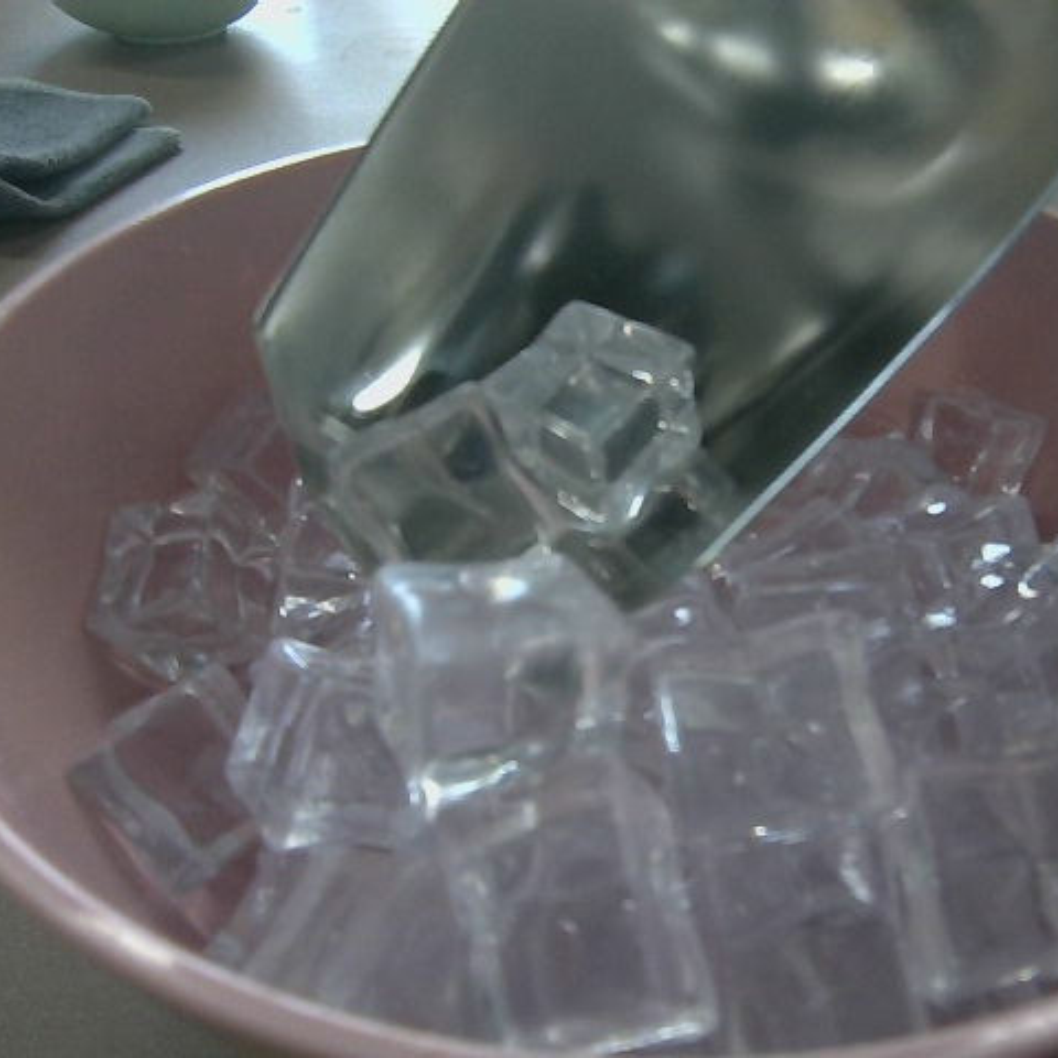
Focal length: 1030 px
Input: Edge to edge, how wide is the ice at (501, 655) (mm)? Number only.
Output: 25
Input: How far is the ice at (501, 655) from me, looking through this camera (mm)? Number only.
Output: 105
